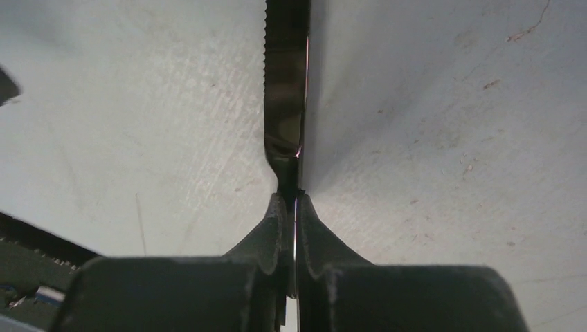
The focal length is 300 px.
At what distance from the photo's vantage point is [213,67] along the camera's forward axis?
0.124 metres

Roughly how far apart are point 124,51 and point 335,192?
0.377 feet

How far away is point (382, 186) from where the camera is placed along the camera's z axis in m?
0.148

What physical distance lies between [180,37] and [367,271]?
120 millimetres

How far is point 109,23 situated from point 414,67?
12.3cm

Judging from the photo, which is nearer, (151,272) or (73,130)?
(151,272)

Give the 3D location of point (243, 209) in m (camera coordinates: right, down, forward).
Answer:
(-0.029, 0.024, 0.167)

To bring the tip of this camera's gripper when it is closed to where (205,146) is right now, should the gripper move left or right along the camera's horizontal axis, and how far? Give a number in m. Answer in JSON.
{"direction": "left", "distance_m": 0.043}

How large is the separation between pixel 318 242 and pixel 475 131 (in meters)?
0.089

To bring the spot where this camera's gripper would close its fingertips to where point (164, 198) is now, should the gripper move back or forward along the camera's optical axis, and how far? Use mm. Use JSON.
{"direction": "forward", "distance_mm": 20}

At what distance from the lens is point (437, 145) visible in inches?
5.21

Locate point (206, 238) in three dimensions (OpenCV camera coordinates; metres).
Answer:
(-0.055, 0.045, 0.184)

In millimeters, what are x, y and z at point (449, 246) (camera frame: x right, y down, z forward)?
(85, 45, 165)

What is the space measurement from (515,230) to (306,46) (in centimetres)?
14.1

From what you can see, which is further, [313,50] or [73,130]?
[73,130]

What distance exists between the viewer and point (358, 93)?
123 millimetres

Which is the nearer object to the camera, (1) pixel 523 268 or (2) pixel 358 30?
(2) pixel 358 30

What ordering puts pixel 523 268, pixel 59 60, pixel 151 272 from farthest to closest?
pixel 523 268
pixel 59 60
pixel 151 272

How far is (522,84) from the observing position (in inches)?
4.48

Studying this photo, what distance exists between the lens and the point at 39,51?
129mm

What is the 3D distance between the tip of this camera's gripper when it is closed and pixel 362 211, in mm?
38

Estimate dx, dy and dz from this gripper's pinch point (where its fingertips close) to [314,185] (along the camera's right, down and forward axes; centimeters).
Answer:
(1.1, -0.7, 0.2)

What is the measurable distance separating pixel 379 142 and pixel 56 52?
14.7 centimetres

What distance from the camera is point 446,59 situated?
11.2 centimetres

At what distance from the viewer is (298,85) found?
4.69 inches

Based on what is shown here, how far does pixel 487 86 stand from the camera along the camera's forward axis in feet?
0.380

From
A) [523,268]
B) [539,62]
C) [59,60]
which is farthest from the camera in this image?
[523,268]
